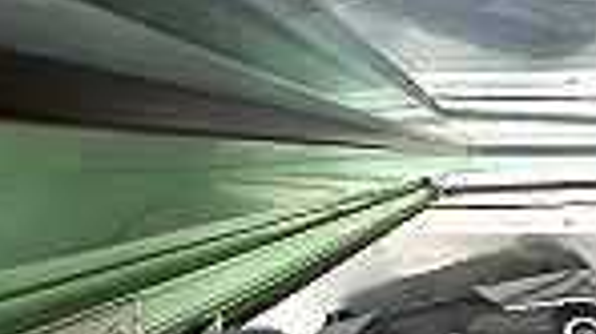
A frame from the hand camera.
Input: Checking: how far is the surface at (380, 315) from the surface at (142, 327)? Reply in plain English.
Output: Roughly 25.8 inches.
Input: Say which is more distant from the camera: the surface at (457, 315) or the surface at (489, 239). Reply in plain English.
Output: My answer is the surface at (489, 239).
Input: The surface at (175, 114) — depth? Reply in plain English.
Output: Close to 5.4 inches.
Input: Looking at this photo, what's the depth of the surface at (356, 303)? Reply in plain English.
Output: Approximately 39.6 inches.
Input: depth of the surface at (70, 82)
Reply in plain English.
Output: Depth: 4.2 inches.
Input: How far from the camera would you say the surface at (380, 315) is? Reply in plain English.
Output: It's about 29.3 inches away.
